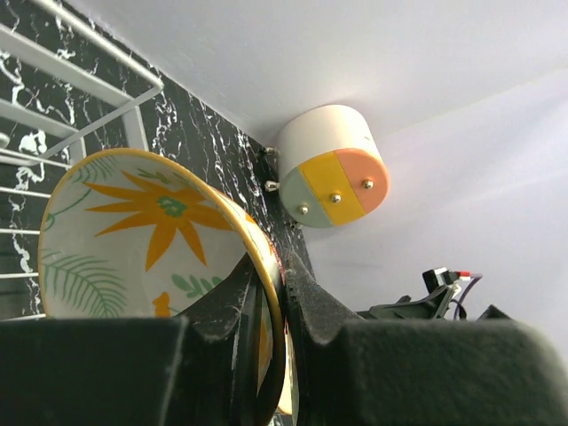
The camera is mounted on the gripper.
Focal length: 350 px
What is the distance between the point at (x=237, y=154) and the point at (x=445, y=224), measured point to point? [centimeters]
54.8 cm
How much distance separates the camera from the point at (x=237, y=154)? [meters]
0.693 m
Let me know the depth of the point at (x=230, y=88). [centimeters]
62.7 cm
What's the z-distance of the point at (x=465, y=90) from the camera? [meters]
0.837 m
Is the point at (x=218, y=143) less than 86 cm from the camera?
yes
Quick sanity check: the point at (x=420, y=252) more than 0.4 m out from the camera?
yes
